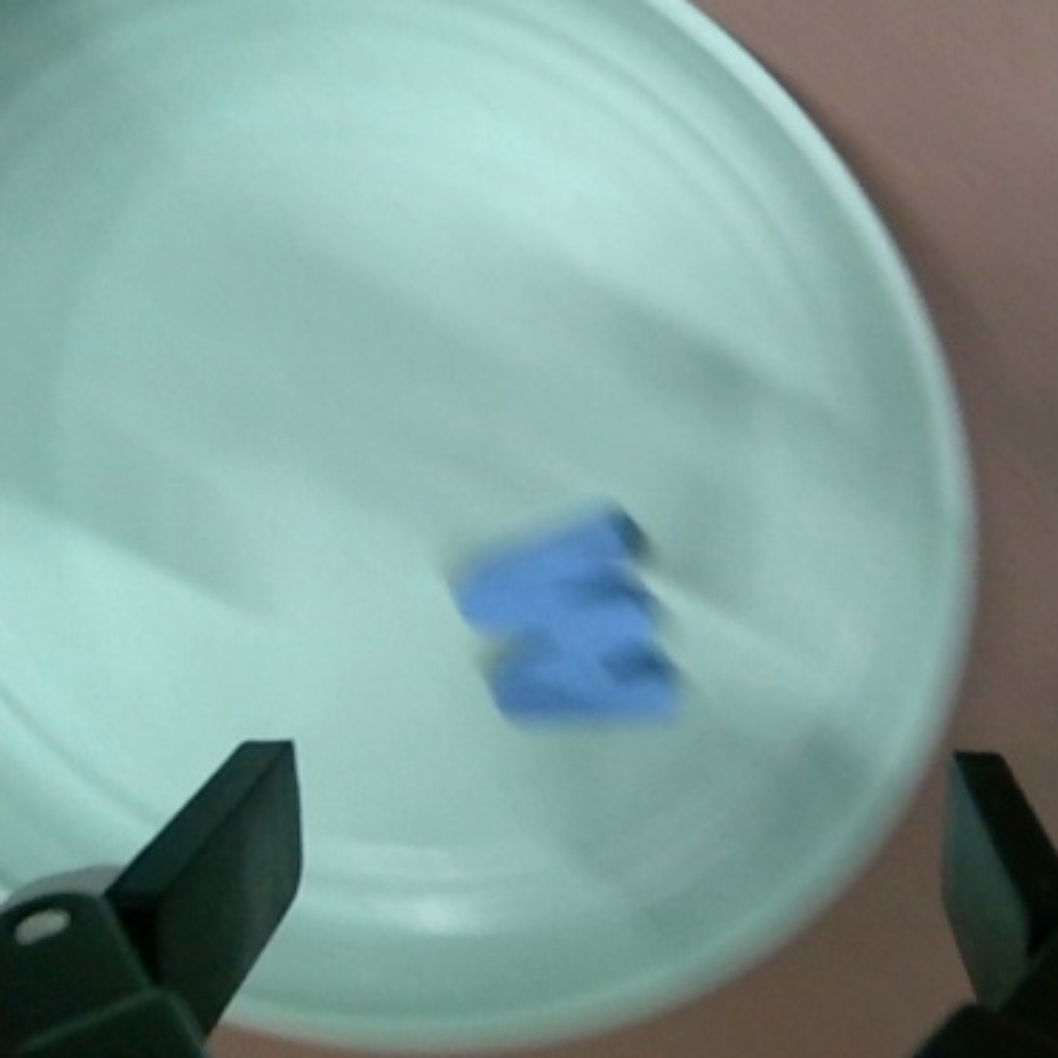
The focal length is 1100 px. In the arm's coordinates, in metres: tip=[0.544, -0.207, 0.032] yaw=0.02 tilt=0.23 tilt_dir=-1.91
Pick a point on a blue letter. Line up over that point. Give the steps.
Blue letter: at (572, 620)
Spot straight below the gripper: (648, 693)
Gap right in the image: about -0.013 m
Gap up in the image: about 0.015 m
Image right, in the arm's axes = (cos(yaw), sin(yaw)) = (cos(0.02), sin(0.02)) = (1.000, 0.020)
Image up, in the arm's axes = (-sin(yaw), cos(yaw)) = (-0.020, 1.000)
Move = gap right * image right + gap up * image up = -0.013 * (1.000, 0.020) + 0.015 * (-0.020, 1.000) = (-0.013, 0.015) m
Target = tip + move = (0.544, -0.207) + (-0.013, 0.015) = (0.531, -0.192) m
Length of the move = sqrt((-0.013)^2 + 0.015^2) = 0.01985 m
Already lined up (within 0.02 m)? 0.01985 < 0.02, so yes
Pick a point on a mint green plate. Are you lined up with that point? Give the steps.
Mint green plate: at (120, 213)
Spot straight below the gripper: (648, 693)
Gap right in the image: about -0.085 m
Gap up in the image: about 0.085 m
Image right, in the arm's axes = (cos(yaw), sin(yaw)) = (cos(0.02), sin(0.02)) = (1.000, 0.020)
Image up, in the arm's axes = (-sin(yaw), cos(yaw)) = (-0.020, 1.000)
Move = gap right * image right + gap up * image up = -0.085 * (1.000, 0.020) + 0.085 * (-0.020, 1.000) = (-0.087, 0.083) m
Target = tip + move = (0.544, -0.207) + (-0.087, 0.083) = (0.457, -0.124) m
Length of the move = sqrt((-0.087)^2 + 0.083^2) = 0.120 m
Lined up (within 0.02 m)? 0.120 >= 0.02, so no
